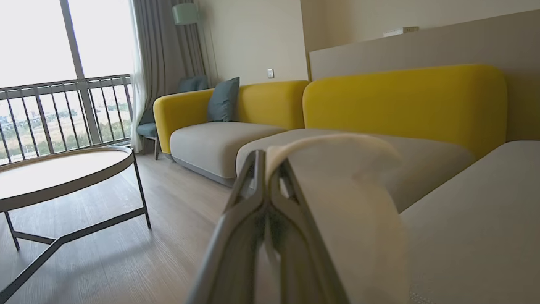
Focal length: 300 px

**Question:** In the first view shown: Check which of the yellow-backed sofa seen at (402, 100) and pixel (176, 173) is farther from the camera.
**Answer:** Pixel (176, 173).

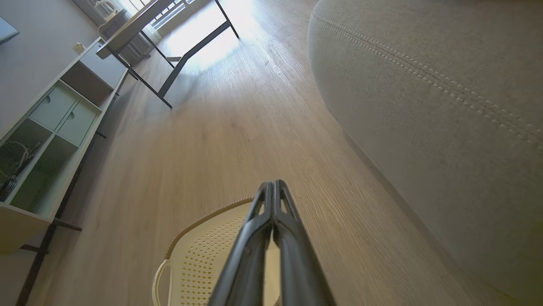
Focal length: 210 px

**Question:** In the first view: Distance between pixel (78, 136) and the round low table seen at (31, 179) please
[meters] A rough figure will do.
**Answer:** 2.2 m.

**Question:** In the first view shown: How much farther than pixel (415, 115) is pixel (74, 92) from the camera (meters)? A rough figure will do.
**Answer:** 1.6 m.

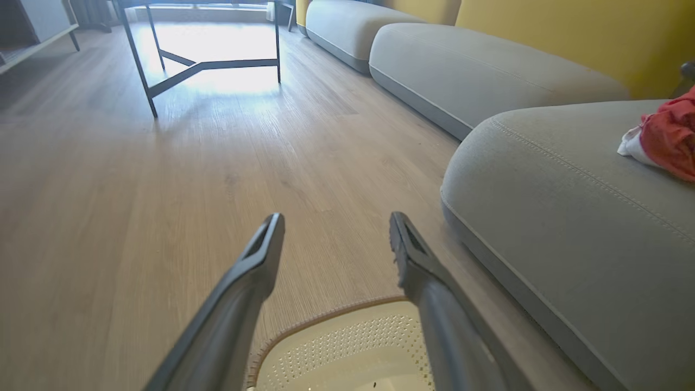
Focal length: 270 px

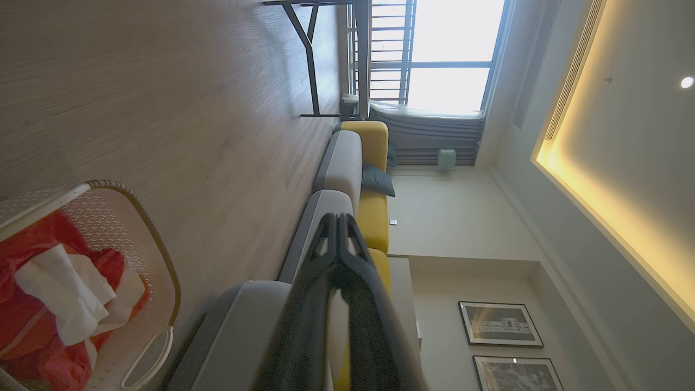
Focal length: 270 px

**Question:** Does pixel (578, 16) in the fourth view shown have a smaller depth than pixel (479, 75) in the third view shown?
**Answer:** No.

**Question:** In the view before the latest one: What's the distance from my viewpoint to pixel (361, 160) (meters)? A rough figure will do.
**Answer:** 1.0 m.

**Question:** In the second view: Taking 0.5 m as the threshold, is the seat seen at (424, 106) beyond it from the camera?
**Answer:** No.

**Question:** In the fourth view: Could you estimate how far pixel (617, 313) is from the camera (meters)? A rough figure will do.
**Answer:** 1.8 m.

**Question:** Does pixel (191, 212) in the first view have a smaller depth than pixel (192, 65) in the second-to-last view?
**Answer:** No.

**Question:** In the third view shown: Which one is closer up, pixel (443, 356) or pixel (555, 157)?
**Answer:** Pixel (443, 356).

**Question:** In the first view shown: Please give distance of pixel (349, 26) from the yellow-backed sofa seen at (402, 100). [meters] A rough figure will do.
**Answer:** 1.0 m.

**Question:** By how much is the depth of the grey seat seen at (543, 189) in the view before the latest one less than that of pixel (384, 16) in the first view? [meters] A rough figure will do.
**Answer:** 1.5 m.

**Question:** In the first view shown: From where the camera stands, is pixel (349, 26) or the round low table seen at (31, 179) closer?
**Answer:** The round low table seen at (31, 179).

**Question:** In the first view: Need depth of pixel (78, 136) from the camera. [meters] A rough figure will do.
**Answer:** 3.1 m.

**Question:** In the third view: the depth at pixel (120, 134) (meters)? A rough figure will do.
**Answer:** 1.0 m.

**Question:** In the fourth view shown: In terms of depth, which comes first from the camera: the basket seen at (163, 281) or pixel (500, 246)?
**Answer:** The basket seen at (163, 281).

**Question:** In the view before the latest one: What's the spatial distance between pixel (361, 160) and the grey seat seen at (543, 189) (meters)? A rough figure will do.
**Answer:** 0.6 m.

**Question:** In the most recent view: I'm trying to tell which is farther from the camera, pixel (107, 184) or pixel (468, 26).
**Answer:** Pixel (468, 26).

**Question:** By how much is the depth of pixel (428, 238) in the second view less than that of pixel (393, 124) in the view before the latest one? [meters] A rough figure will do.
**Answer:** 0.9 m.

